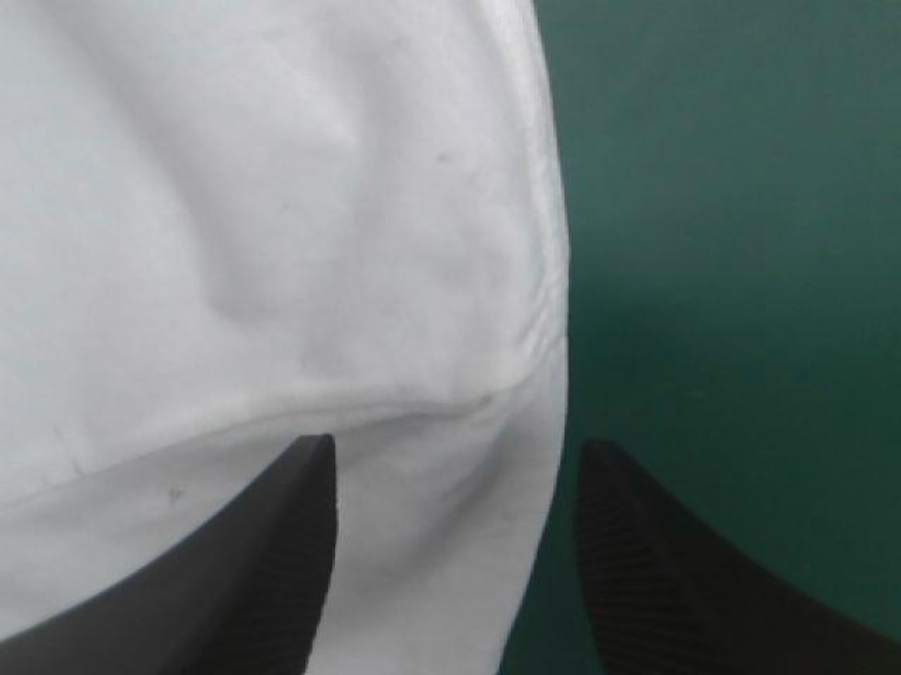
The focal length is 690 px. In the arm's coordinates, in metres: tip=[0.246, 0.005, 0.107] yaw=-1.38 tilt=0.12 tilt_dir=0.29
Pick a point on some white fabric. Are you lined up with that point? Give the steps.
White fabric: at (283, 211)
Where the gripper would land: (457, 417)
Gap right in the picture ≈ -0.037 m
Gap up in the picture ≈ 0.044 m
Picture right, in the arm's axes = (cos(yaw), sin(yaw)) = (cos(-1.38), sin(-1.38)) = (0.190, -0.982)
Picture up, in the arm's axes = (-sin(yaw), cos(yaw)) = (0.982, 0.190)
Move = gap right × picture right + gap up × picture up = -0.037 × (0.190, -0.982) + 0.044 × (0.982, 0.190) = (0.036, 0.045) m
Goal = tip + move = (0.246, 0.005) + (0.036, 0.045) = (0.282, 0.050) m
Distance to move = √(0.036² + 0.045²) = 0.058 m
Lined up (within 0.02 m)? 0.058 ≥ 0.02, so no
